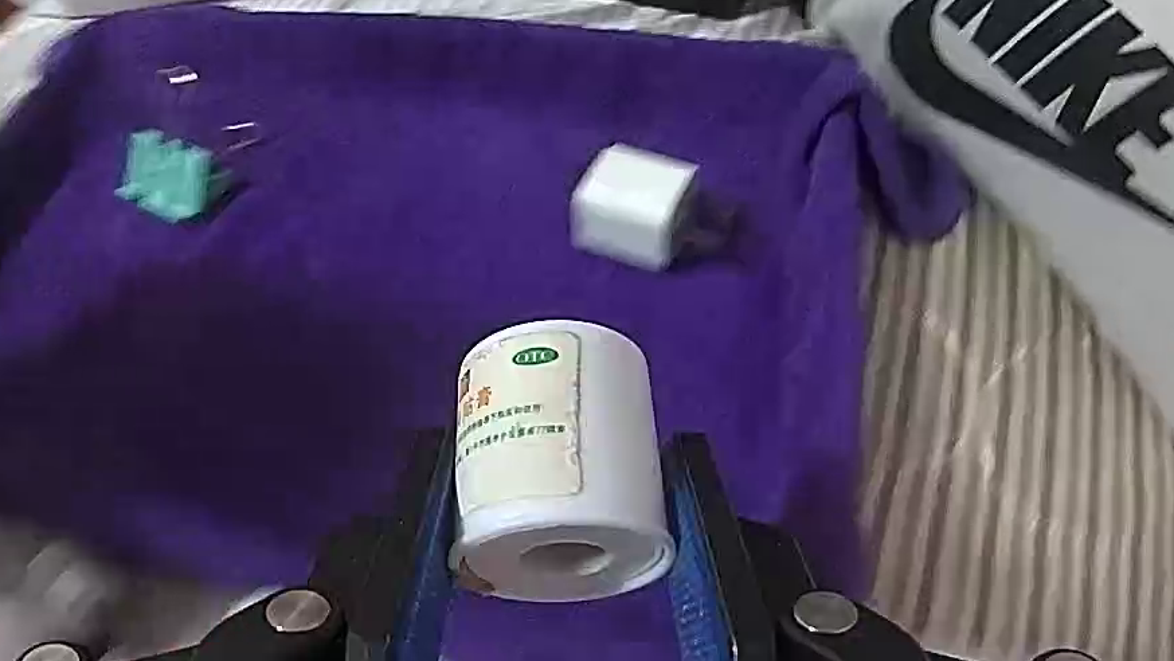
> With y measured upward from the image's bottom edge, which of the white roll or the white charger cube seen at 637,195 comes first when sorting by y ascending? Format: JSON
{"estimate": "the white roll"}
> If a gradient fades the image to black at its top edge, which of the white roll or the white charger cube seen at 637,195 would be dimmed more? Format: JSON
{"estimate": "the white charger cube"}
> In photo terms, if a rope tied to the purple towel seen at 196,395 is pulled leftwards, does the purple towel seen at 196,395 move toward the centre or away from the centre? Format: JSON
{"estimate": "away from the centre"}
